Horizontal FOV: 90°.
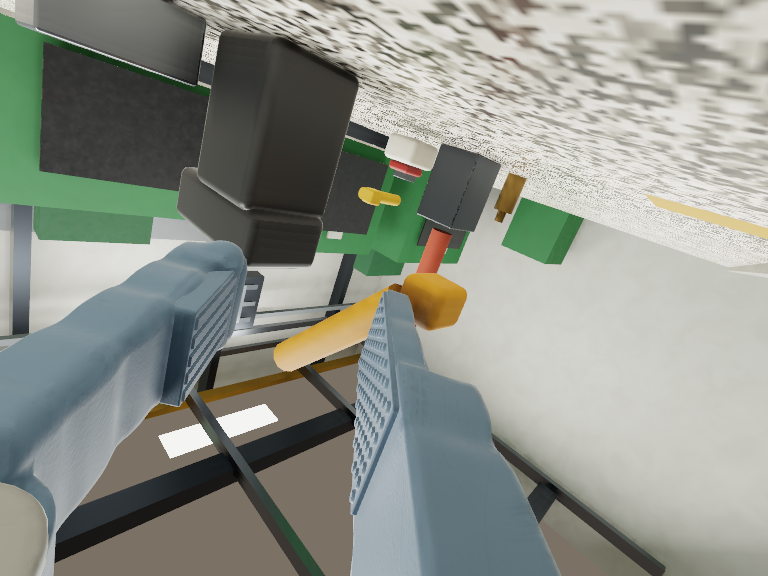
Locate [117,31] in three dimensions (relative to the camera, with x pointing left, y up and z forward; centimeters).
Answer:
(11.0, 10.5, 15.8)

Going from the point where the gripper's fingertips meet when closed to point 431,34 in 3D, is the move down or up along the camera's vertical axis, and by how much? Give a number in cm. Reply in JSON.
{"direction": "up", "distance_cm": 7.7}

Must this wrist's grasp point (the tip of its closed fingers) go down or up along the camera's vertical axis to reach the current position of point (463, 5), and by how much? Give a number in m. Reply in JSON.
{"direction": "up", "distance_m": 0.068}

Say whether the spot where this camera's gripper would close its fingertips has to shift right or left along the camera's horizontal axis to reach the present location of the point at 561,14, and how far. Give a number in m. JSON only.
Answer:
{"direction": "right", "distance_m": 0.035}

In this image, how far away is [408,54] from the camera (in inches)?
4.72

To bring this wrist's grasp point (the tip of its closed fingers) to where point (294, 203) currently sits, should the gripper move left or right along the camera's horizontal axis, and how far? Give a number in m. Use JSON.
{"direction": "left", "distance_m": 0.039}

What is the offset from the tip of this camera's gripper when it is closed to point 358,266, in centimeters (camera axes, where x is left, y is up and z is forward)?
(32.6, 29.3, 484.7)

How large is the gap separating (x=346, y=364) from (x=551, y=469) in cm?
390.0

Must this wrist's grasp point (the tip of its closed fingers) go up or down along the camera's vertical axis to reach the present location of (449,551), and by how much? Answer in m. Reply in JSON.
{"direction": "down", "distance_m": 0.019}

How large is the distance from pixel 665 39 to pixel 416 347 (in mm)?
77

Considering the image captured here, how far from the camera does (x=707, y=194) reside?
0.584ft

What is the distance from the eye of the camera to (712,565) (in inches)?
183.07

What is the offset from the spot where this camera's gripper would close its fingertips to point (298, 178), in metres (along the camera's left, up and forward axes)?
(0.036, 0.068, 0.044)

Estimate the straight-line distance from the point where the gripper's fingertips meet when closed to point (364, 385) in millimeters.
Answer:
32

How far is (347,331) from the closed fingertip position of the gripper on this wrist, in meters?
0.018

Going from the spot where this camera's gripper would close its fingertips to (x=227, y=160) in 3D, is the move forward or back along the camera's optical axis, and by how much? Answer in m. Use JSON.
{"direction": "forward", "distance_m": 0.038}

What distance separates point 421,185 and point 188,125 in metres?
2.215

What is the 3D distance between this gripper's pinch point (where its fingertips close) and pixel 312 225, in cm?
8.1

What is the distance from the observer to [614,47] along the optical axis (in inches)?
2.72

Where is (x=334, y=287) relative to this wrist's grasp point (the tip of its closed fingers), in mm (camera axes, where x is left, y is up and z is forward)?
(905, 23, 6922)
